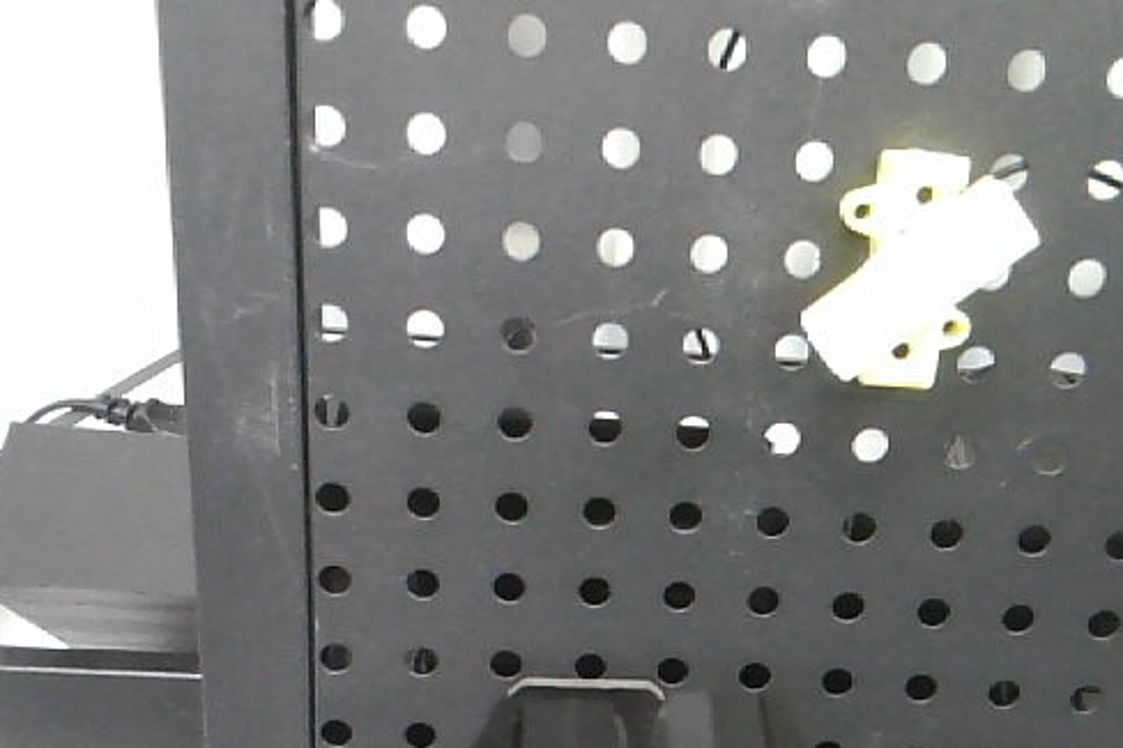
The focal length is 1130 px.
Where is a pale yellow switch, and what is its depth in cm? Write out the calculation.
Position in the image: (919, 270)
Opposite edges: (830, 369), (969, 180)
Size in pixels = sqrt((969 - 830)^2 + (369 - 180)^2) = 235 px
Physical size ≈ 3.7 cm
Distance from the camera = focal length * physical size / size in pixels = 1130 * 3.7 / 235 = 17.8 cm
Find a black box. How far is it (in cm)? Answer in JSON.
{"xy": [79, 523], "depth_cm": 24.9}
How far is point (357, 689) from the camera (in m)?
0.21
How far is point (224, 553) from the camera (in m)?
0.20
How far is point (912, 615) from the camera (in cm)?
20.5
